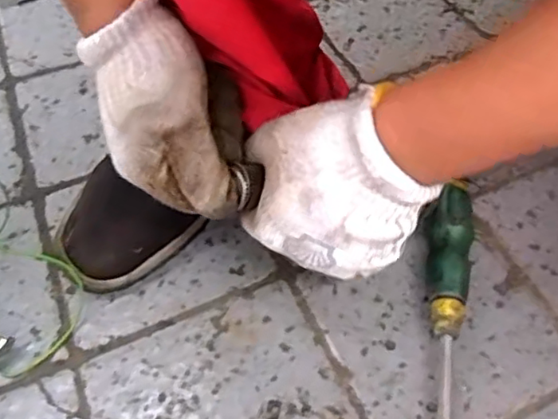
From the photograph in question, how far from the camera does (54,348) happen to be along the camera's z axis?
0.42 metres

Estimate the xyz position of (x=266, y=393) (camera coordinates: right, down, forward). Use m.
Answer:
(-0.007, 0.114, 0.392)

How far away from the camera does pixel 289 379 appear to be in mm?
397

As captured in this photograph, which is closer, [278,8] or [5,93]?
[278,8]

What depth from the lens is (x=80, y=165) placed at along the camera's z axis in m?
0.52

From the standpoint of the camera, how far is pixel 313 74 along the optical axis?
1.539 ft

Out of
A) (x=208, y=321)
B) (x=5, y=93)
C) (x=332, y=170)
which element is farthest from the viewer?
(x=5, y=93)

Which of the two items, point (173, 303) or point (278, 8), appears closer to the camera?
point (278, 8)

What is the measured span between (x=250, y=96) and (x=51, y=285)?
0.652 feet

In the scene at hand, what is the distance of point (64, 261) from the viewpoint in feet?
1.42

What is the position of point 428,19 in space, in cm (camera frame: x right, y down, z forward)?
(16.2, -20.7, 62.8)

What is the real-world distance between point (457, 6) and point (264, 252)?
1.255 feet

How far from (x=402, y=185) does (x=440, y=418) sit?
0.490 ft

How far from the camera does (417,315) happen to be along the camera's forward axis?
1.387 feet

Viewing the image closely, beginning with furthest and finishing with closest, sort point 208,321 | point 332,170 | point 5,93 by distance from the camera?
point 5,93, point 208,321, point 332,170

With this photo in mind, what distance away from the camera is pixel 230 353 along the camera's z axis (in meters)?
0.41

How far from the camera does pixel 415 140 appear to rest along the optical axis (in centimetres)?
30.7

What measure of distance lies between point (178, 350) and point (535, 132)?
0.26 metres

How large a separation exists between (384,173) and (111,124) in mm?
154

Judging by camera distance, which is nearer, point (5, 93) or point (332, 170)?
point (332, 170)

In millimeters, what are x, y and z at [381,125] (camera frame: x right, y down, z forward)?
(54, -45, 313)

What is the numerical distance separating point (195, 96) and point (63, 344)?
0.654ft

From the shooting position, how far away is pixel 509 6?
64.9 centimetres
